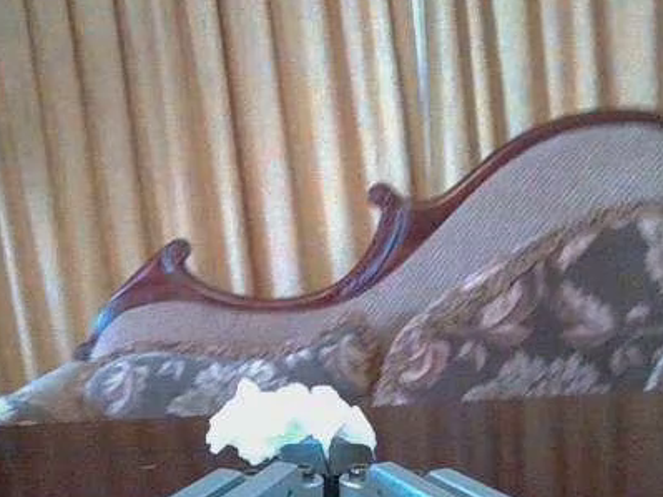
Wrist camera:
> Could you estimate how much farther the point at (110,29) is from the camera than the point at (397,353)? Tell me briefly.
Roughly 82cm.
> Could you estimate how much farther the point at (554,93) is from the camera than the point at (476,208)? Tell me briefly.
Roughly 51cm.
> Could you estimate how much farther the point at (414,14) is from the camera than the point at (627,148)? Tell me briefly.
Roughly 56cm.
